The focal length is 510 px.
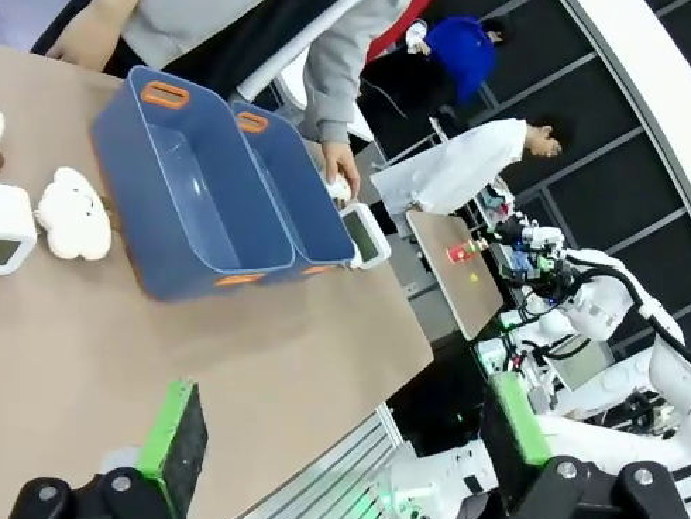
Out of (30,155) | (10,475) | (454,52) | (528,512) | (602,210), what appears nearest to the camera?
(528,512)

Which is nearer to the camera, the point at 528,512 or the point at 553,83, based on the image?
the point at 528,512

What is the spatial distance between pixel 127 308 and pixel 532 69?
479.2cm

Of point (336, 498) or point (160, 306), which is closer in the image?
point (160, 306)

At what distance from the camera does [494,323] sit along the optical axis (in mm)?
2538

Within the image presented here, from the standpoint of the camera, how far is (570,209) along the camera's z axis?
4435mm

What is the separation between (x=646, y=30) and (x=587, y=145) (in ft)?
4.118

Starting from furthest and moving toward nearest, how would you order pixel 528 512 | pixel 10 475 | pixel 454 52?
pixel 454 52
pixel 10 475
pixel 528 512

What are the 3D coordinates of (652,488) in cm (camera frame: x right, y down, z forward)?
(6.2, 4.7, 8.3)

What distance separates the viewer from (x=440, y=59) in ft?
10.228

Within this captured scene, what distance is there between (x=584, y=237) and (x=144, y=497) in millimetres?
4875

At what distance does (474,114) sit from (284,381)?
4590mm

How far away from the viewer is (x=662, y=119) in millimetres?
3774

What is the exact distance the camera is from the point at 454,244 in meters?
2.515

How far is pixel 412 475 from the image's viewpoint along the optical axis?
1.003 m

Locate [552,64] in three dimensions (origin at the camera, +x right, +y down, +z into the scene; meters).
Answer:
(1.956, -1.844, 4.327)

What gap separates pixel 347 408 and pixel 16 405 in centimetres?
51.9

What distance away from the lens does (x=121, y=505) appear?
8.6cm

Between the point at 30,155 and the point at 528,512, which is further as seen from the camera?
the point at 30,155

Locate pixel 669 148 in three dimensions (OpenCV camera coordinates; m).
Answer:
(2.850, -0.967, 3.804)

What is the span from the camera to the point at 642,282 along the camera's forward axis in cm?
417.0

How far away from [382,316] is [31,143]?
75.4 cm

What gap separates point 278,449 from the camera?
59.5 cm
